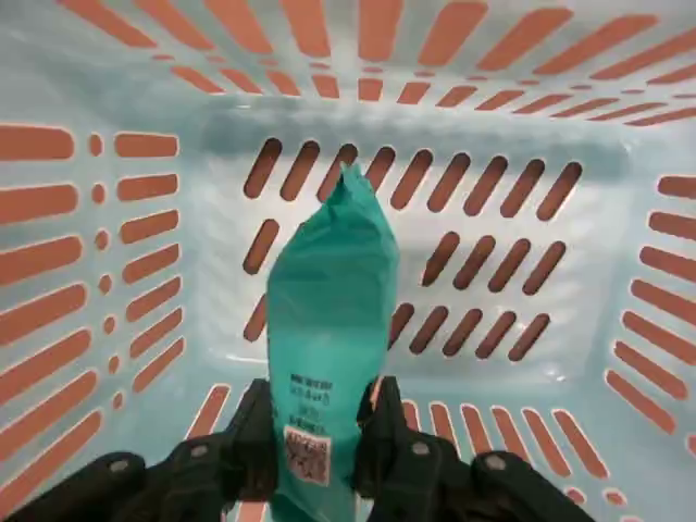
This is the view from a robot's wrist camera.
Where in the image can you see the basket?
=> x=120, y=228
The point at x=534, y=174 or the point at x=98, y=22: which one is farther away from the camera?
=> point at x=534, y=174
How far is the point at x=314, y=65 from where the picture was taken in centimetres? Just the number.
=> 15.4
